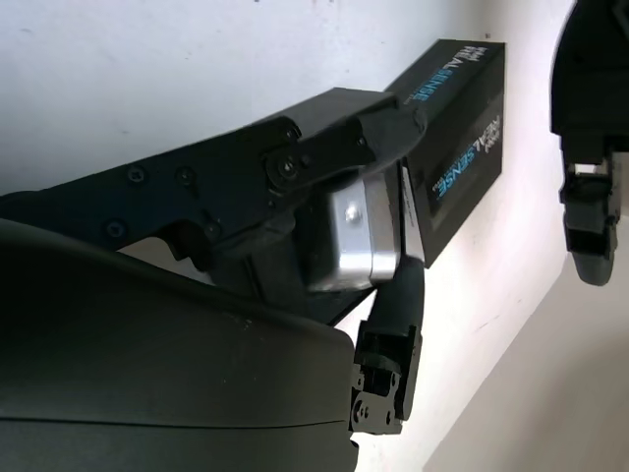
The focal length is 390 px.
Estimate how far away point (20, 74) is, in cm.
10.0
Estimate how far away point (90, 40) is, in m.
0.108
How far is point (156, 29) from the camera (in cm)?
11.9
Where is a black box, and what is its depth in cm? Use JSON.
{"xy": [455, 81], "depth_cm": 19.4}
